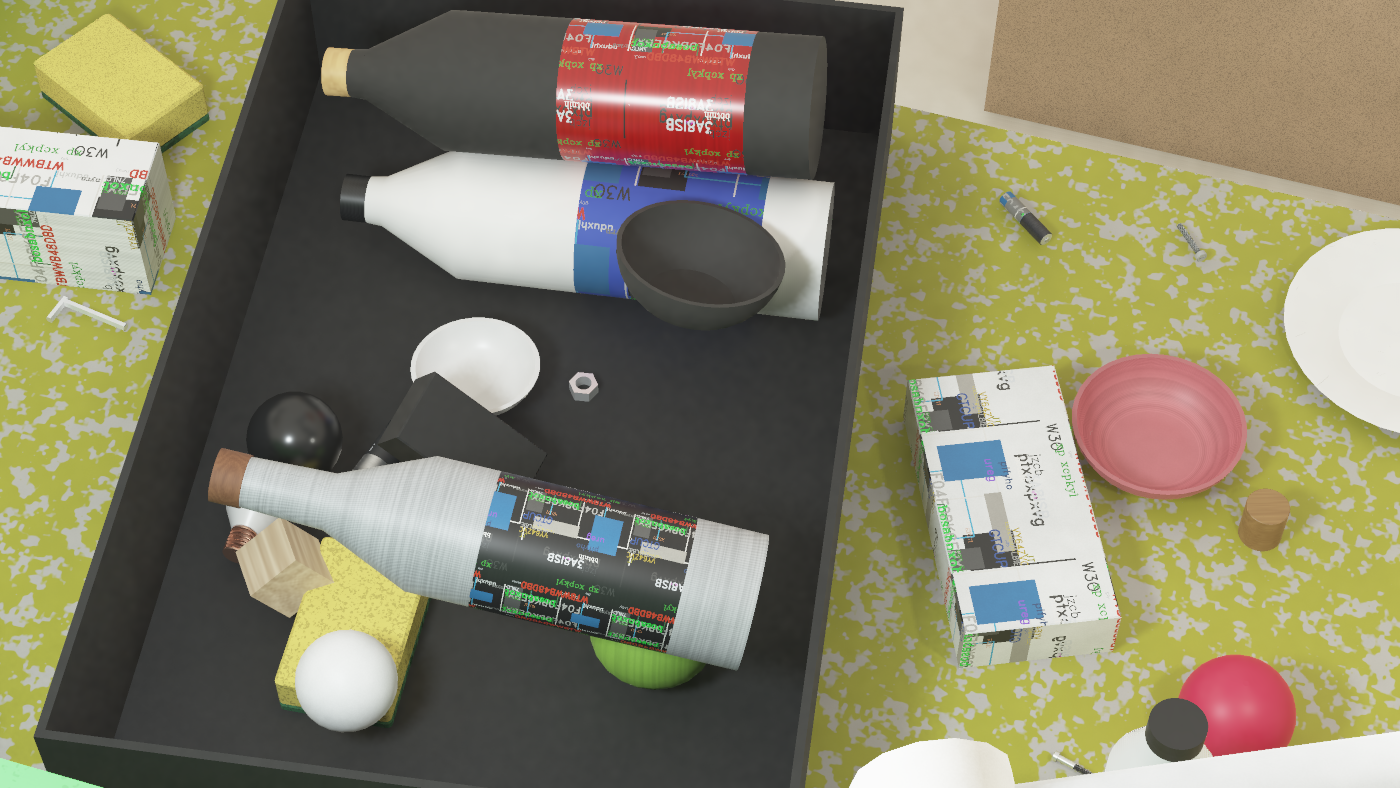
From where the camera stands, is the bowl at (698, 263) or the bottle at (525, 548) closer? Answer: The bottle.
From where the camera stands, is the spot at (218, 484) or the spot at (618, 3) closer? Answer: The spot at (218, 484).
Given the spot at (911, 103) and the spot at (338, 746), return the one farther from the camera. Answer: The spot at (911, 103).
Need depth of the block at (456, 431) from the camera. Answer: 159 centimeters.
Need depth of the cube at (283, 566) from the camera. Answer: 154 centimeters.
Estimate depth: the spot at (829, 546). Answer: 148 centimeters.
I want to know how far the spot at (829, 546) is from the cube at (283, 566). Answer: 32 centimeters.
